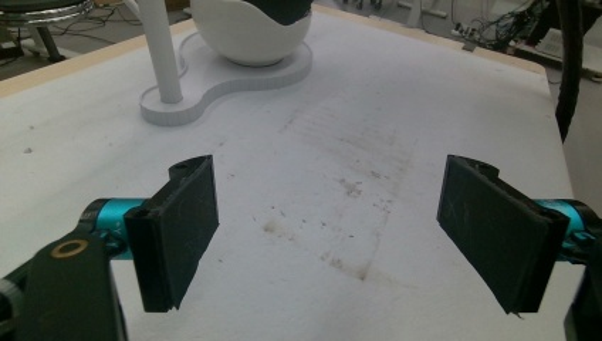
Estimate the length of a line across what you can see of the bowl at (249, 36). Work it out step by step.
Actual span ≈ 11.3 cm
Edge pixels: (196, 24), (300, 43)
Span in pixels = √((300 − 196)² + (43 − 24)²) = 106 px
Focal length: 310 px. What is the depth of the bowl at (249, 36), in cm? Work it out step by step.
Distance = focal length × actual span ÷ span in pixels = 310 × 11.3 ÷ 106 = 33.0 cm
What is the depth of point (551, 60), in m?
2.289
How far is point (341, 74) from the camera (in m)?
0.404
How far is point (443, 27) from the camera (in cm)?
284.4
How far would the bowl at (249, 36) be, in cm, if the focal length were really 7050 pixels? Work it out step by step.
Distance = focal length × actual span ÷ span in pixels = 7050 × 11.3 ÷ 106 = 751.6 cm
